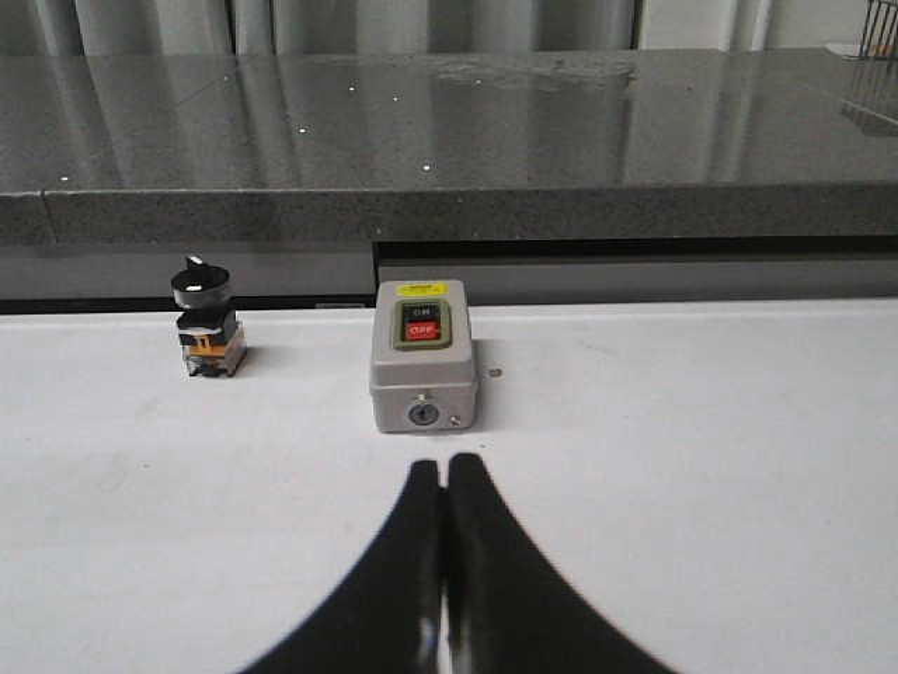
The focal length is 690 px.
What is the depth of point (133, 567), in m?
0.314
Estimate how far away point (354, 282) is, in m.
0.527
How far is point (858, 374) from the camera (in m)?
0.440
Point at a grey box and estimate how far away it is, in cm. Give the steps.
Pixel: (423, 360)
Edges: (371, 358), (475, 354)
Size in the image = sqrt((475 - 371)^2 + (358 - 354)^2) = 104 px
Real size ≈ 5.6 cm
Distance = focal length * real size / size in the image = 690 * 5.6 / 104 = 37.2 cm
